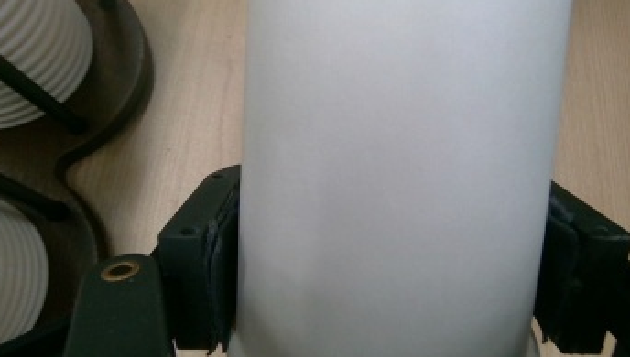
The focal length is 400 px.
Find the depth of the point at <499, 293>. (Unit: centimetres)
I'd estimate 6.3 centimetres.
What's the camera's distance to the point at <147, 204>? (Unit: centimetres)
Its depth is about 17.9 centimetres.
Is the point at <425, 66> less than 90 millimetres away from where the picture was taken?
yes
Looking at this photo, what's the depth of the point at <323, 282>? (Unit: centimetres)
Estimated at 6.3 centimetres.
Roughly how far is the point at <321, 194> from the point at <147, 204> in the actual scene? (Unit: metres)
My estimate is 0.141 metres.
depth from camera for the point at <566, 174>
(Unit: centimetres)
It's 20.0 centimetres away.
